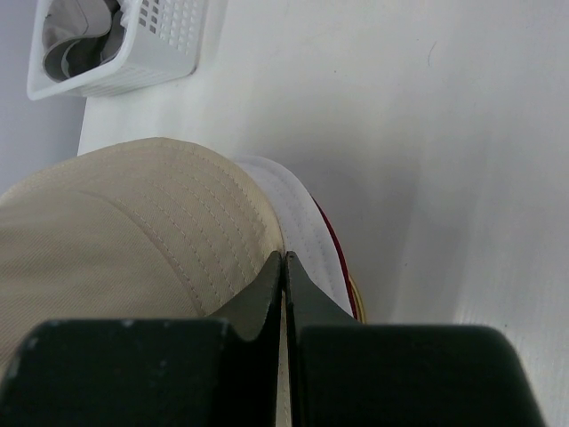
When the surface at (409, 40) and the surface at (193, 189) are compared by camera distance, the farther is the surface at (409, 40).
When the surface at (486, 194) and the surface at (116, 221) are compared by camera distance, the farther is the surface at (486, 194).
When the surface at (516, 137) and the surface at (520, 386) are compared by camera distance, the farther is the surface at (516, 137).
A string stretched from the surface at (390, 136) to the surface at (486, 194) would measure 8.3 cm.
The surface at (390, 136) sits 27.2 cm from the camera.
